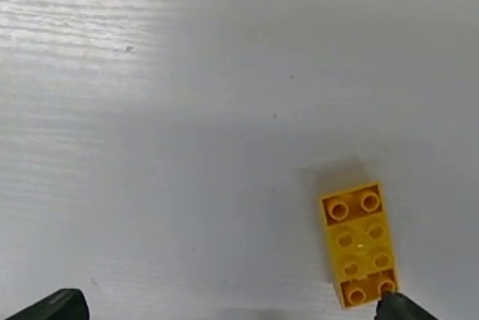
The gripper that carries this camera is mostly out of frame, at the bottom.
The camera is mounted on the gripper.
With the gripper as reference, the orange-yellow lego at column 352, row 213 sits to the right.
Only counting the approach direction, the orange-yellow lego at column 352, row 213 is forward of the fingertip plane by 11.5 cm.
